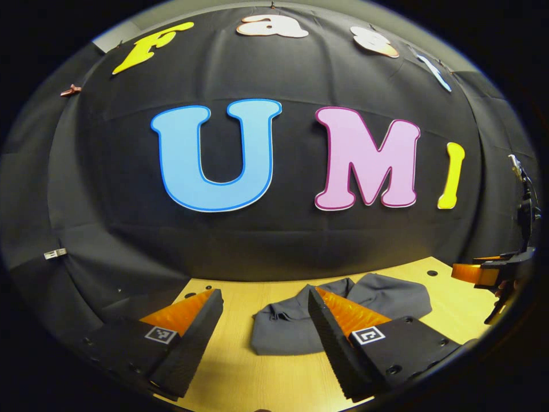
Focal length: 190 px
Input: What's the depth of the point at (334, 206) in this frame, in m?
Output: Somewhere near 0.479 meters.
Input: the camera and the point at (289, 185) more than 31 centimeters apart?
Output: yes
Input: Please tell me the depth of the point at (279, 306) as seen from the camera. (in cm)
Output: Somewhere near 45.7 centimeters.
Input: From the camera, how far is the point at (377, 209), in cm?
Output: About 49.0 centimeters.
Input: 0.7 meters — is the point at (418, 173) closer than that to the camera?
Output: yes
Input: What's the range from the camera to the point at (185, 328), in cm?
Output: The camera is 7.2 centimeters from the point at (185, 328).
